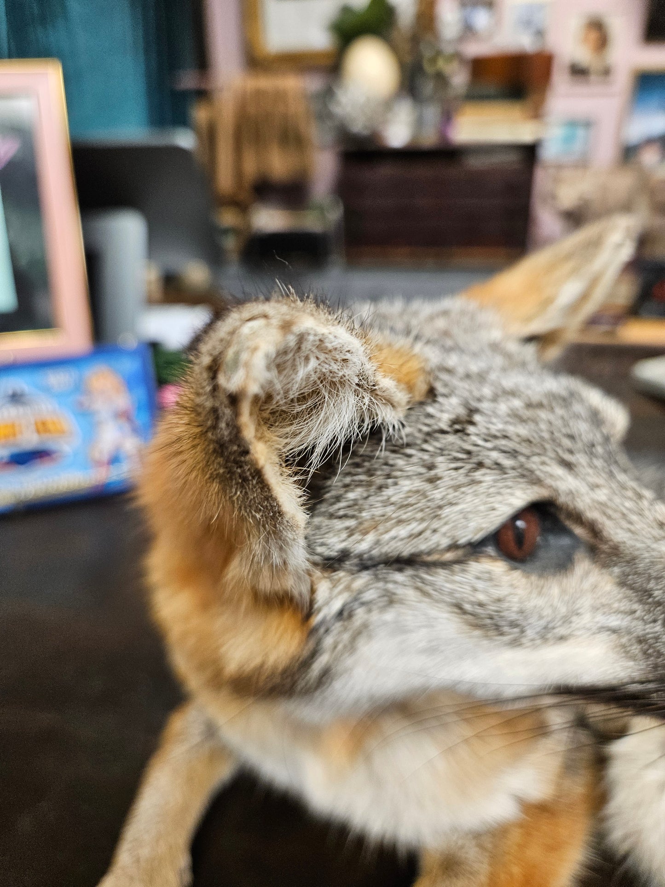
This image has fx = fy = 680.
Q: I'm about to grab the small framed portrait at (592, 48). How wide is it?
A: 0.06 meters
B: 0.13 meters
C: 0.27 meters
D: 0.03 meters
A: B: 0.13 meters
Q: Can you estimate how long the small framed portrait at (592, 48) is?
A: 0.41 meters
B: 0.85 meters
C: 0.20 meters
D: 0.10 meters
A: C: 0.20 meters
Q: Estimate the true distance between the small framed portrait at (592, 48) and the wooden dresser at (436, 203).
A: 0.59 meters
B: 0.36 meters
A: A: 0.59 meters
Q: Please tell me the depth of the wooden dresser as seen from the camera.
A: 2.17 meters
B: 1.45 meters
A: A: 2.17 meters
